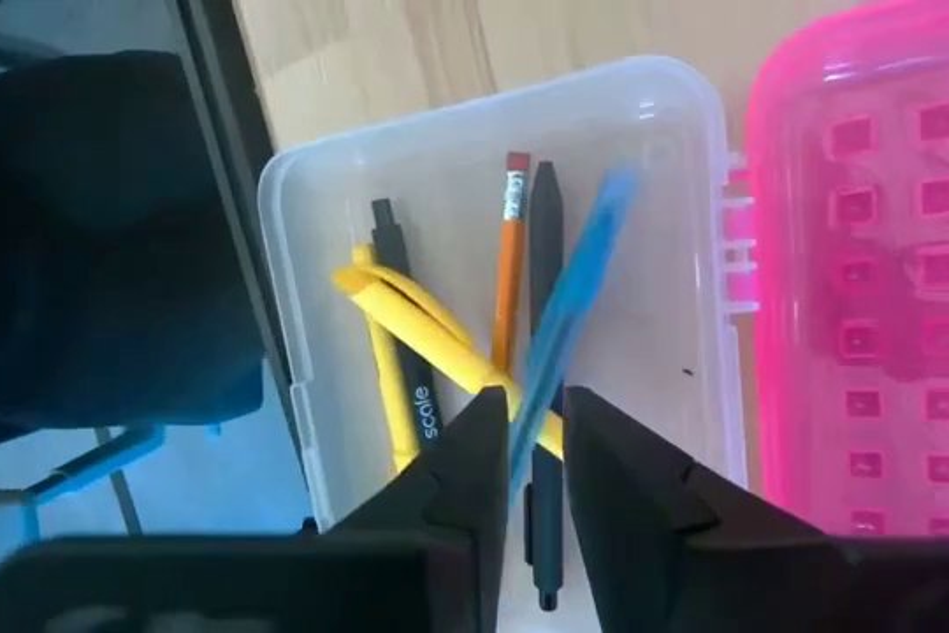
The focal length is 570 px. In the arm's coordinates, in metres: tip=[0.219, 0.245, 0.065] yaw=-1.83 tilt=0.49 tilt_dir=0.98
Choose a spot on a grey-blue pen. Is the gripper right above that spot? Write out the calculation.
Grey-blue pen: pixel (559, 326)
Spot straight below the gripper: (620, 339)
Error right in the image ≈ -0.013 m
Error up in the image ≈ 0.006 m
Image right, in the arm's axes = (cos(yaw), sin(yaw)) = (cos(-1.83), sin(-1.83)) = (-0.256, -0.967)
Image up, in the arm's axes = (-sin(yaw), cos(yaw)) = (0.967, -0.256)
Move = error right × image right + error up × image up = -0.013 × (-0.256, -0.967) + 0.006 × (0.967, -0.256) = (0.009, 0.011) m
Goal = tip + move = (0.219, 0.245) + (0.009, 0.011) = (0.228, 0.256) m
Length of the move = √(0.009² + 0.011²) = 0.014 m
Lined up (within 0.02 m)? 0.014 < 0.02, so yes
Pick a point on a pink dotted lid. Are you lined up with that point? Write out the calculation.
Pink dotted lid: pixel (907, 264)
Spot straight below the gripper: (620, 339)
Error right in the image ≈ 0.067 m
Error up in the image ≈ 0.025 m
Image right, in the arm's axes = (cos(yaw), sin(yaw)) = (cos(-1.83), sin(-1.83)) = (-0.256, -0.967)
Image up, in the arm's axes = (-sin(yaw), cos(yaw)) = (0.967, -0.256)
Move = error right × image right + error up × image up = 0.067 × (-0.256, -0.967) + 0.025 × (0.967, -0.256) = (0.007, -0.071) m
Goal = tip + move = (0.219, 0.245) + (0.007, -0.071) = (0.226, 0.174) m
Length of the move = √(0.007² + (-0.071)²) = 0.071 m
Lined up (within 0.02 m)? 0.071 ≥ 0.02, so no
